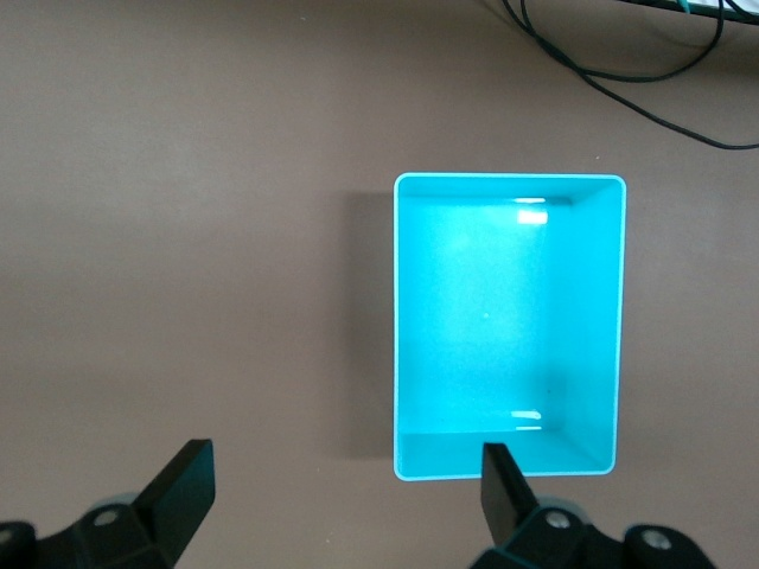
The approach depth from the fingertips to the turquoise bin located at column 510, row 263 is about 41.2 cm.
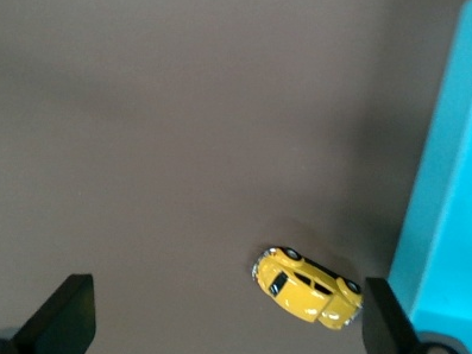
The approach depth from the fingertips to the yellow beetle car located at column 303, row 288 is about 25.0 cm.
